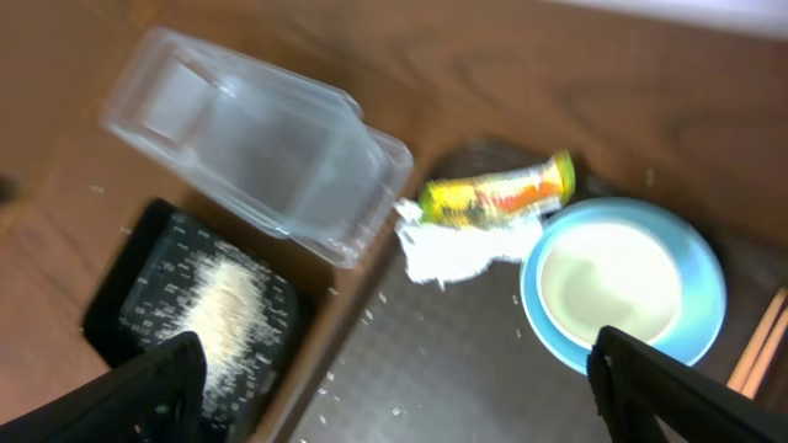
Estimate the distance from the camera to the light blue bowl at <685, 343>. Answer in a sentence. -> Seen from the camera, the light blue bowl at <685, 343> lies at a depth of 25.0 cm.
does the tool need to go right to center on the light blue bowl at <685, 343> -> yes
